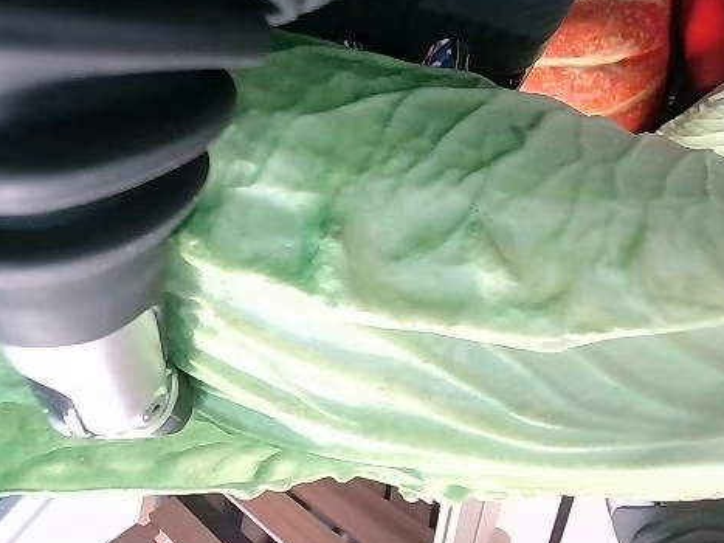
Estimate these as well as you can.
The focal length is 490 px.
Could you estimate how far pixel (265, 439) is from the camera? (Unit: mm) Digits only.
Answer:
105
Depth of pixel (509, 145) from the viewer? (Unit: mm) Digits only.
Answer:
88
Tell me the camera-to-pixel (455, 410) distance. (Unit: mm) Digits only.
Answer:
92
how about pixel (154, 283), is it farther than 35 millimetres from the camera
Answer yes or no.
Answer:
yes
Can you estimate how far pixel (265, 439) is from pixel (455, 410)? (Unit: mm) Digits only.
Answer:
42
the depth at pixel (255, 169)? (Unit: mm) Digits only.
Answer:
84
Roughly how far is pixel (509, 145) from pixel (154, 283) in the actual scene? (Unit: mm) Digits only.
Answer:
64
